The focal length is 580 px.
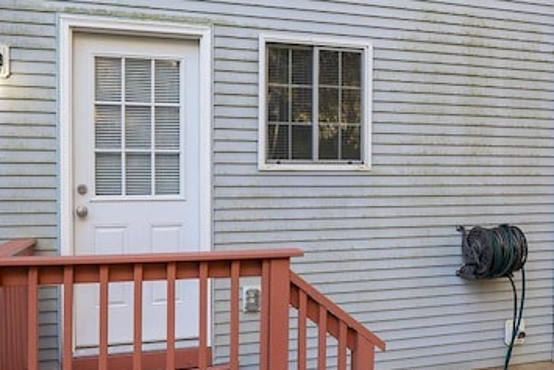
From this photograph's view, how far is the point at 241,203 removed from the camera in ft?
11.5

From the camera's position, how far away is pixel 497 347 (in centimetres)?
399

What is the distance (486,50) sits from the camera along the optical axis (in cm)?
399

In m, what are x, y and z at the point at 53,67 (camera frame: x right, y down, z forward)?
(-1.19, -0.63, 3.24)

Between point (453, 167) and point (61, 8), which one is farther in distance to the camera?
point (453, 167)

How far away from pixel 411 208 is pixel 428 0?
1.41 metres

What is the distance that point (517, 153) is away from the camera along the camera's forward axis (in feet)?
13.3

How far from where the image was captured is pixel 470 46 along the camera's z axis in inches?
156

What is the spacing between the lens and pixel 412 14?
3821 millimetres

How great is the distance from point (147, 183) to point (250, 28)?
110 cm

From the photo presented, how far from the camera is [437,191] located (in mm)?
3882

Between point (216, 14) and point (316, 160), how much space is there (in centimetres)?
105

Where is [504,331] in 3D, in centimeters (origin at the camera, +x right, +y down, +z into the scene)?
(163, 105, 400)

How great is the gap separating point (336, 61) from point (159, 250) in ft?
5.24

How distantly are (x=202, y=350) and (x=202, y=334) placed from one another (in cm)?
6

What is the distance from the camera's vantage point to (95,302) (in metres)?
3.35

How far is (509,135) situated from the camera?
4038 mm

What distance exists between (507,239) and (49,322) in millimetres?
2830

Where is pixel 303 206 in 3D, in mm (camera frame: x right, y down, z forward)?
(172, 137, 3622)
